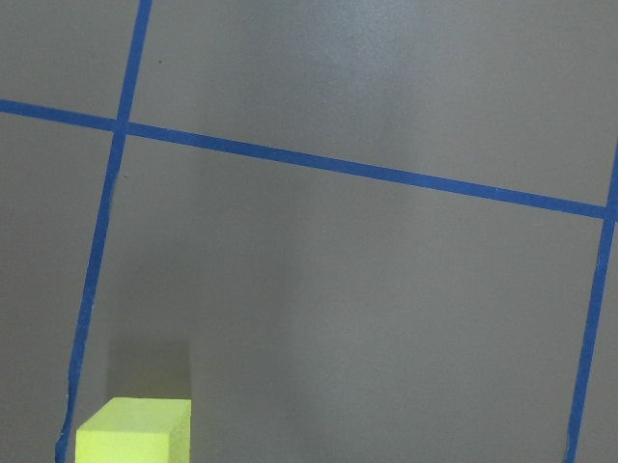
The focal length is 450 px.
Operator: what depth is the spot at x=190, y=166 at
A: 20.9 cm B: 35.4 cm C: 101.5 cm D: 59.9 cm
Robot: B
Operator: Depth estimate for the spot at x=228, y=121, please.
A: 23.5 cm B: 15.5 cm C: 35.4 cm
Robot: C
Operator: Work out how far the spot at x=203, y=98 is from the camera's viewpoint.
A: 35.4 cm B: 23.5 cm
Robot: A
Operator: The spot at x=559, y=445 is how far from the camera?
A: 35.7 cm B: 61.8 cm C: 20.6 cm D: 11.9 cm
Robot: A
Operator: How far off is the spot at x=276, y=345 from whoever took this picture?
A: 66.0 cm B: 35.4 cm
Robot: B
